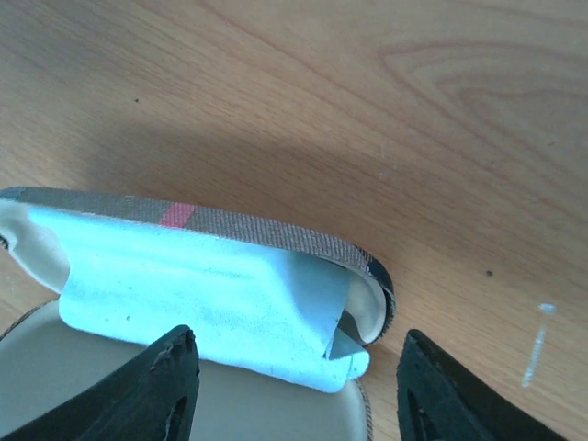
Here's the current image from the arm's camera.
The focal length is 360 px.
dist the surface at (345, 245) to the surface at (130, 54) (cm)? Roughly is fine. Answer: The surface at (345, 245) and the surface at (130, 54) are 14 cm apart.
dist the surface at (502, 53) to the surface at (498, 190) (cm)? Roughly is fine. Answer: The surface at (502, 53) and the surface at (498, 190) are 5 cm apart.
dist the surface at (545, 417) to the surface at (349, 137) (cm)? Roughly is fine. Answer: The surface at (545, 417) and the surface at (349, 137) are 13 cm apart.
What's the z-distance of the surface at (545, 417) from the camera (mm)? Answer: The surface at (545, 417) lies at roughly 134 mm from the camera.
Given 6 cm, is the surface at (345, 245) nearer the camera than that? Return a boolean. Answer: False
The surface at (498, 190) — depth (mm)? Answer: Seen from the camera, the surface at (498, 190) lies at a depth of 138 mm.
